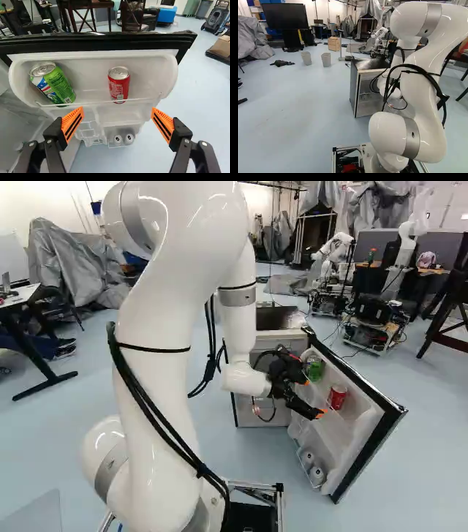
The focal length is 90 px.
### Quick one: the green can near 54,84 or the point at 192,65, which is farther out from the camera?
the point at 192,65

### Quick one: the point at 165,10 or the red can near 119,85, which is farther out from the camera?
the point at 165,10

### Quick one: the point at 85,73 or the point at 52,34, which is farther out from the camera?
the point at 85,73

